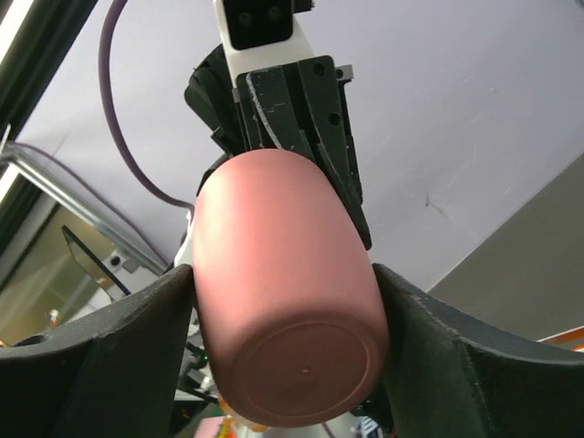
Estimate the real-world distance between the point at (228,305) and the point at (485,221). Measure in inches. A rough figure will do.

34 in

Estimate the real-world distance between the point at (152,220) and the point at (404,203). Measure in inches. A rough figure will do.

24 in

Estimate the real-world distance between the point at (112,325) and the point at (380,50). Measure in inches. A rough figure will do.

31 in

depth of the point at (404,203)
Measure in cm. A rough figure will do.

83 cm

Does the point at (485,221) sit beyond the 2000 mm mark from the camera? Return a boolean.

false

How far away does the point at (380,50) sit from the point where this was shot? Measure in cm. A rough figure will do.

72 cm

